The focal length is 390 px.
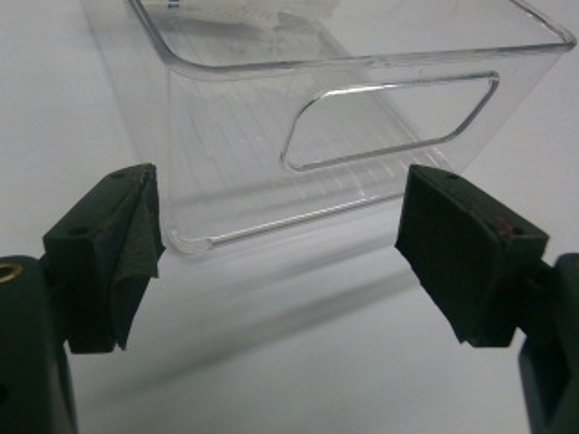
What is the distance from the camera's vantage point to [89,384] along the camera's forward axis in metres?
0.114

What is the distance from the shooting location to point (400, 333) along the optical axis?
15.2cm

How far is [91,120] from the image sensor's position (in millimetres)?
177

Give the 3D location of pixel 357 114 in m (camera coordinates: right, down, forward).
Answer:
(0.038, -0.058, 0.225)

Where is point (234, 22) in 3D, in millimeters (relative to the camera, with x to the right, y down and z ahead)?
(-37, -131, 262)

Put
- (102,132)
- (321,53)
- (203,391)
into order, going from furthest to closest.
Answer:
(321,53), (102,132), (203,391)

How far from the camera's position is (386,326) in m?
0.152

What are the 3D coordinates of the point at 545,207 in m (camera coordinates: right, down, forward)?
(0.138, -0.005, 0.222)

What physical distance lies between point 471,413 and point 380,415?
0.034 metres

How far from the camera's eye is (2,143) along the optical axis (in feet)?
0.516

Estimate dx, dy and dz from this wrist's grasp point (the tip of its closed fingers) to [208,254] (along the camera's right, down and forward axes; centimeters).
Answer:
(-2.9, 1.9, 4.3)

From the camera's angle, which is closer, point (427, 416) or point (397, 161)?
point (427, 416)

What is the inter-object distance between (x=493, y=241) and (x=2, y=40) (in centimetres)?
24.4

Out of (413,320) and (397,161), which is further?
(397,161)

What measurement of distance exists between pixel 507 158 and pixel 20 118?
0.261 m

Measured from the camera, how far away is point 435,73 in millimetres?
127

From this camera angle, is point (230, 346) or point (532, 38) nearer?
point (230, 346)

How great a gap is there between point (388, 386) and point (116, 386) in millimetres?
90

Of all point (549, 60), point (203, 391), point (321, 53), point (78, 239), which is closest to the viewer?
point (78, 239)

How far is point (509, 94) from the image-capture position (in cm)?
16.1

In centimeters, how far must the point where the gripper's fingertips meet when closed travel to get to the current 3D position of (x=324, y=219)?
7.1

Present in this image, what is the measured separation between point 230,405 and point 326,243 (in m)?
0.076

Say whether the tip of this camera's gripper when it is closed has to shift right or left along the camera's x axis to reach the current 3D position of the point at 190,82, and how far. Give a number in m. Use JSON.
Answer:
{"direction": "left", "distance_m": 0.021}

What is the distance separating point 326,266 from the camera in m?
0.162

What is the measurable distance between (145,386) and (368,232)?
110 mm

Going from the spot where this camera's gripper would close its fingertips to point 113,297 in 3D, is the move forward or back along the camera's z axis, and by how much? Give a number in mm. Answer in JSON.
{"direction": "back", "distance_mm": 34}

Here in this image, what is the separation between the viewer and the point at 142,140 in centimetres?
17.7
